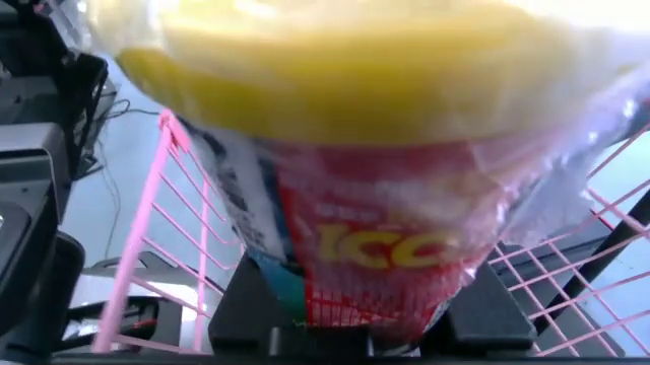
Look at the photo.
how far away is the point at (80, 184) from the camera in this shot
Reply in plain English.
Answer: 141.8 centimeters.
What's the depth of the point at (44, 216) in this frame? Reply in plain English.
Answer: Its depth is about 36.3 centimeters.
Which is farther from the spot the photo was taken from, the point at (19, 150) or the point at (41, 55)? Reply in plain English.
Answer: Probably the point at (41, 55).
